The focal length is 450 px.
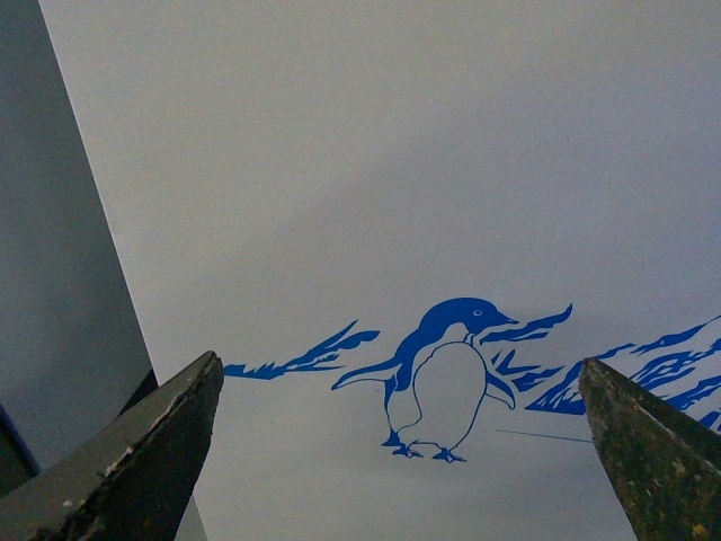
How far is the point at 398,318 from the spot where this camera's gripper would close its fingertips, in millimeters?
141

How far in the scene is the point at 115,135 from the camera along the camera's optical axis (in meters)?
0.214

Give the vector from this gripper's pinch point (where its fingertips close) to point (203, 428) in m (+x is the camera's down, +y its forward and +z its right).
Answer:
(0.009, -0.012, -0.040)

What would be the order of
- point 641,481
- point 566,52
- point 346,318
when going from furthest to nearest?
point 346,318
point 566,52
point 641,481

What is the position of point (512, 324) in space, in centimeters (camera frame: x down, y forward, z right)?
(2.5, 23.6, 8.0)

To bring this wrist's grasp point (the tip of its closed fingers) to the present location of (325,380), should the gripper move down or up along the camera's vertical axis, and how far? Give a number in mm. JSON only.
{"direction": "down", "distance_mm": 40}

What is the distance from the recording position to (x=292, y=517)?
33.8 cm

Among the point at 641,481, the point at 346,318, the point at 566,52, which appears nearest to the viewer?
the point at 641,481

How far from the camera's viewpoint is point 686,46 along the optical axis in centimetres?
17.3

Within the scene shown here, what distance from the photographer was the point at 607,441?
0.090m

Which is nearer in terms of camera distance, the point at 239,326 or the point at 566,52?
the point at 566,52

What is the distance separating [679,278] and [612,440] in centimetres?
16.8

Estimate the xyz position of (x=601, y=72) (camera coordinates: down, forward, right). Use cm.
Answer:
(-8.2, 18.0, 9.7)

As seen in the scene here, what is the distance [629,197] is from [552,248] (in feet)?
0.128

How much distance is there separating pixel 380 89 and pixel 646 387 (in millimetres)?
211

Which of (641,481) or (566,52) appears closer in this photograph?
(641,481)

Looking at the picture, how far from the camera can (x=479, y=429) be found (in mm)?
271

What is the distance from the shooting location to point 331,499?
0.324 metres

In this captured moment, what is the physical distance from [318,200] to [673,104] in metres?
0.156

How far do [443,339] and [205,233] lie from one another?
13.8 cm

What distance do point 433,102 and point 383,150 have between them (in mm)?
29

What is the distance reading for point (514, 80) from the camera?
0.605ft

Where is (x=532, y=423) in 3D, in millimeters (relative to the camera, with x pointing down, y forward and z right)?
(86, 262, 101)

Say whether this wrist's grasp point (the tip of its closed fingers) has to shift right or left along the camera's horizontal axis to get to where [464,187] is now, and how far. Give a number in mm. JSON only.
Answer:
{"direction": "right", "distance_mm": 39}

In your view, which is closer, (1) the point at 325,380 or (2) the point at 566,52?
(2) the point at 566,52

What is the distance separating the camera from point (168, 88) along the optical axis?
0.660 ft

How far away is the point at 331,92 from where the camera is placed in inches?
7.66
